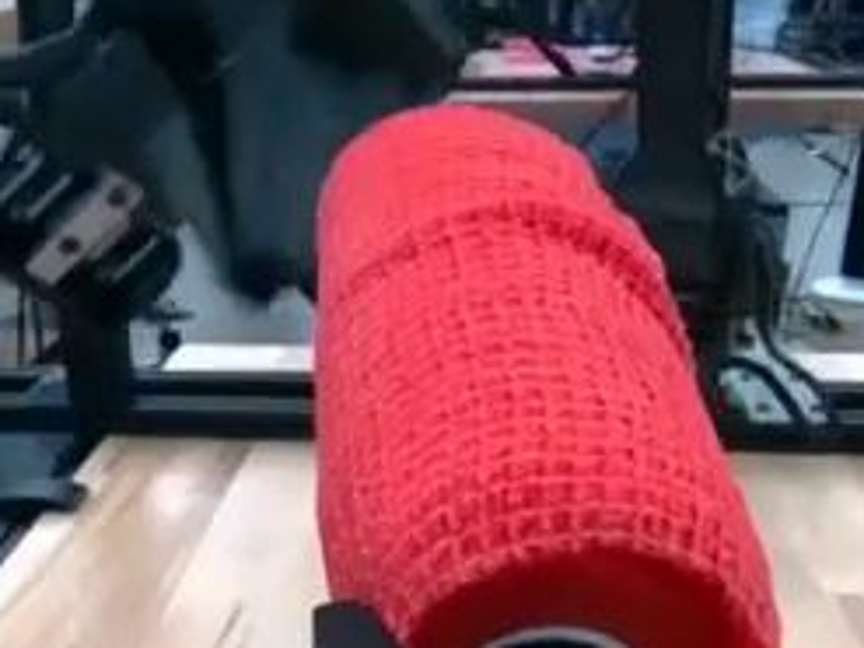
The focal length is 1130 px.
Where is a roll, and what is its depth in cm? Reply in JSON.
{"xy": [529, 506], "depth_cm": 9.4}
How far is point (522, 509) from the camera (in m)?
0.094
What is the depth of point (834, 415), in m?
0.659
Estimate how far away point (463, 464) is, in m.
0.099
